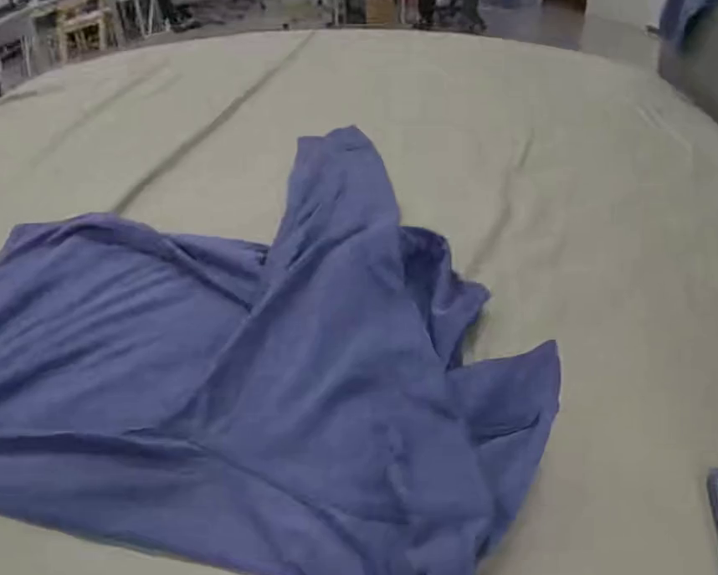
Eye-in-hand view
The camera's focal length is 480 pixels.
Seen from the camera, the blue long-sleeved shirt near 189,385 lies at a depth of 12 inches.
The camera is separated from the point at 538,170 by 22 inches.
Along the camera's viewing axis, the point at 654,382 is 12 inches out.
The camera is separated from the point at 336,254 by 15 inches.
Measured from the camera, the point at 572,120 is 28 inches away.
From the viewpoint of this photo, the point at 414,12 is 144 inches away.
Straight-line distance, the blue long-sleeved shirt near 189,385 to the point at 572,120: 27 inches.
